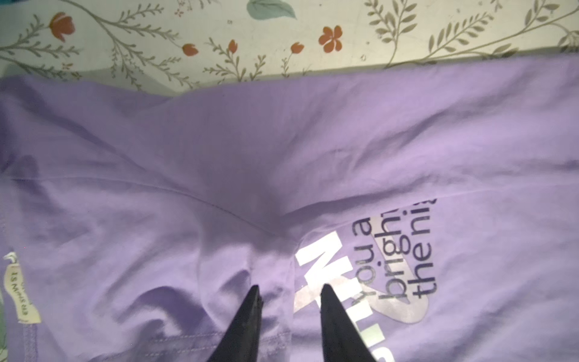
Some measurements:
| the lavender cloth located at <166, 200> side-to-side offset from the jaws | 3.2 inches to the left |
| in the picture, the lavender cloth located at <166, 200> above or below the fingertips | above |
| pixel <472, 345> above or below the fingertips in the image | below |
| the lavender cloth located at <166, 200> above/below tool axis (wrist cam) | 0.6 inches up |
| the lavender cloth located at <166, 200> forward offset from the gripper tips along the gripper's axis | 2.2 inches |
